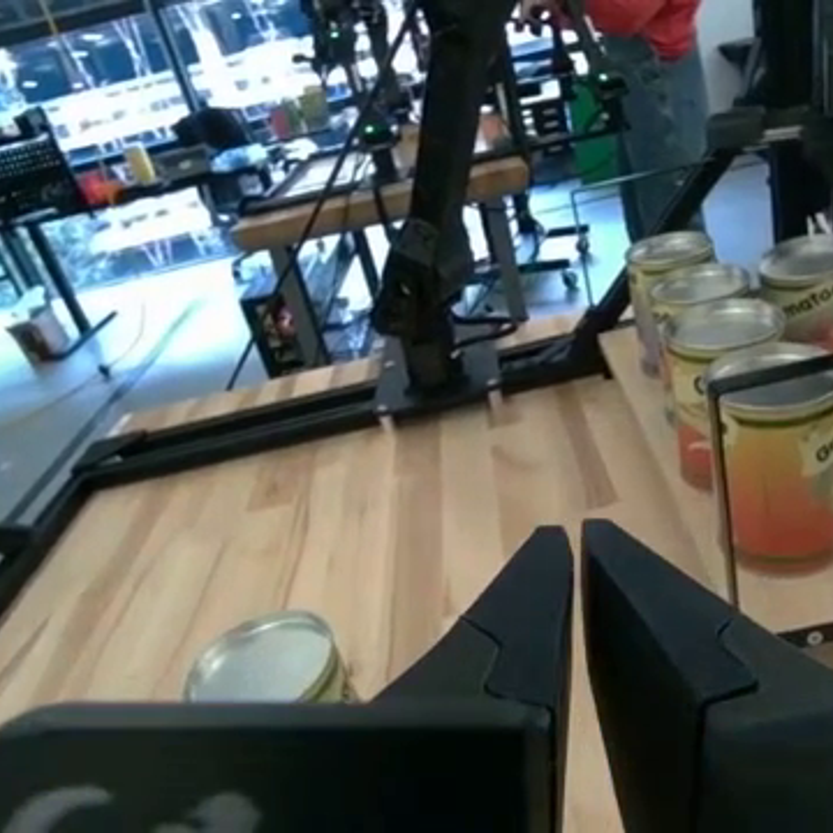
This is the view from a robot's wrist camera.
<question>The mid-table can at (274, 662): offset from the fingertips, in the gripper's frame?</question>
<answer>Go 11.1 cm left, 15.7 cm down and 17.8 cm forward.</answer>
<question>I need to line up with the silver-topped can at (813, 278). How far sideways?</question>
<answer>From here, 18.0 cm right.</answer>
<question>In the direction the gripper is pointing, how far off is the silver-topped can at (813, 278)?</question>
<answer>Around 36.4 cm to go.</answer>
